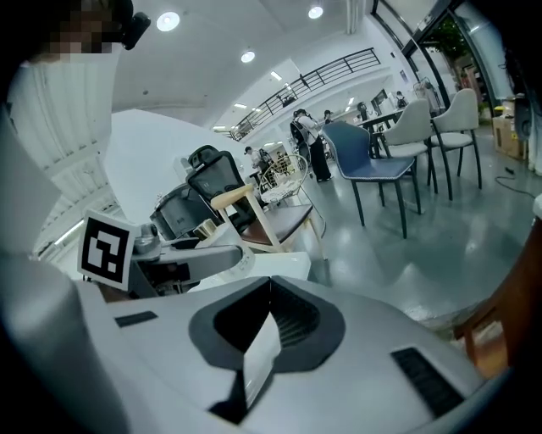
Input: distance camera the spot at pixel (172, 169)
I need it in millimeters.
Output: 2185 mm
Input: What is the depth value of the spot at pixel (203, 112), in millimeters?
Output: 4678 mm
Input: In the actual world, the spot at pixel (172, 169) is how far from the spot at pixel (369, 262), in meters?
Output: 3.292 m
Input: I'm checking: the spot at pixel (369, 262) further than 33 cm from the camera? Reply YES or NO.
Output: YES
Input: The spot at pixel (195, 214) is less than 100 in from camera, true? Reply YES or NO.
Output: YES
